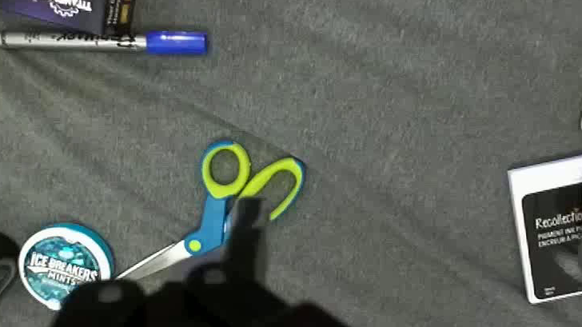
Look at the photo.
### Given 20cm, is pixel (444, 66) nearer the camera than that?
no

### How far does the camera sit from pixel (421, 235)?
51.2cm

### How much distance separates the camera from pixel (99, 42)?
46.4cm

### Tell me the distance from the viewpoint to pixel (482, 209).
50.2cm

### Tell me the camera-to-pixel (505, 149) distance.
48.5cm

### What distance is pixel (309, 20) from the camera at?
46.4cm

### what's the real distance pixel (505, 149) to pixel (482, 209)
5.6cm

